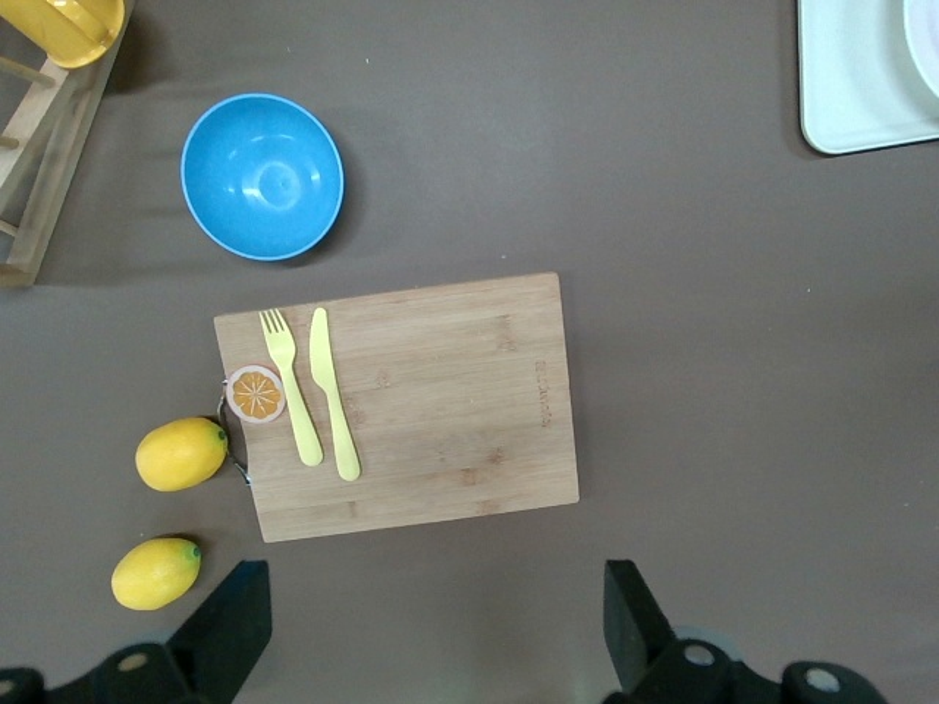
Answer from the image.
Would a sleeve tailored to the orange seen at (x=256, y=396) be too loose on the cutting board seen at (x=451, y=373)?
No
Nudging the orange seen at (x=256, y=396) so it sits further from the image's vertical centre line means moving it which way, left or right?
Left
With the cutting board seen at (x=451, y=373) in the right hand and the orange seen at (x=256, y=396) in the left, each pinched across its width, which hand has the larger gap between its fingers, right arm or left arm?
Right arm
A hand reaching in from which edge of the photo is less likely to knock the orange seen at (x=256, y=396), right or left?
Right
